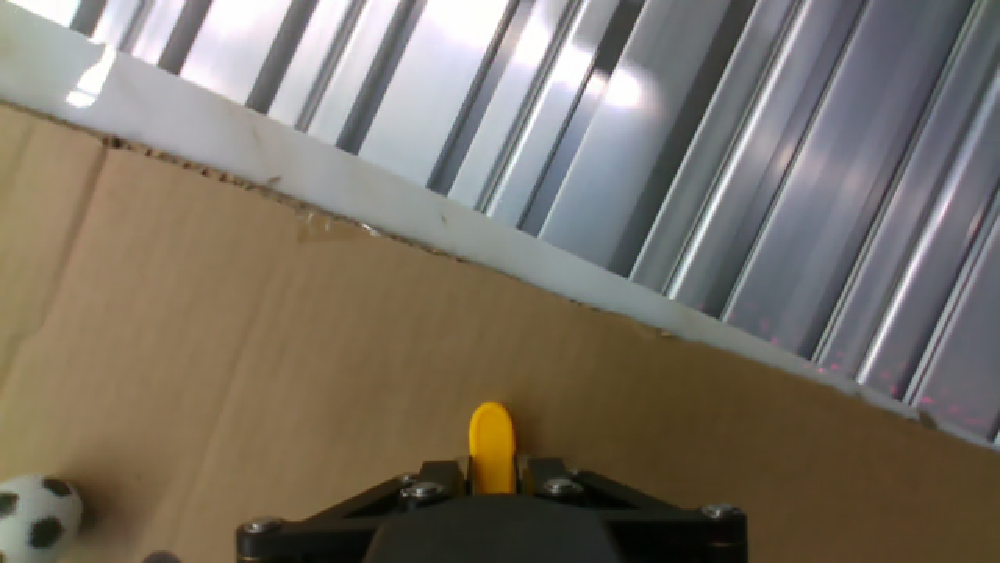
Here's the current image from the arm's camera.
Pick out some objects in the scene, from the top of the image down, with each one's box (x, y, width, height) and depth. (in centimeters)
1. corrugated metal sheet: [16, 0, 984, 436], 28.0 cm
2. small soccer ball: [0, 475, 83, 88], 25.7 cm

